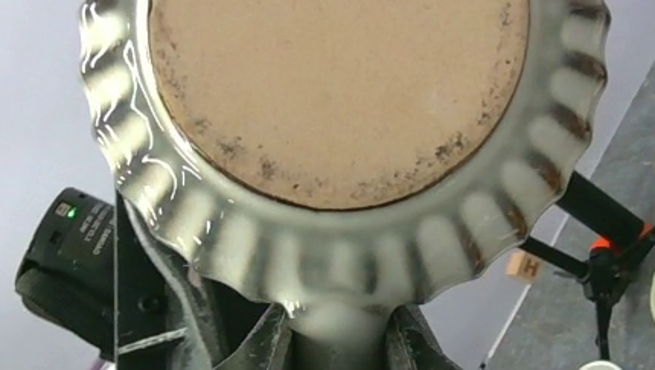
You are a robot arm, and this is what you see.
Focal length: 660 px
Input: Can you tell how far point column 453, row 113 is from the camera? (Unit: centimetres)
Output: 10.8
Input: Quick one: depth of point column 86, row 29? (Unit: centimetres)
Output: 11.3
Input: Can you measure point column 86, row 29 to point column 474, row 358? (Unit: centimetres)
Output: 77.3
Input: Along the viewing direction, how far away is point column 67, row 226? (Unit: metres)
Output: 0.304
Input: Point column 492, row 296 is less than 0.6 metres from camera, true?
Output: No
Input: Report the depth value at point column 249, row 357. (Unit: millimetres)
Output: 105
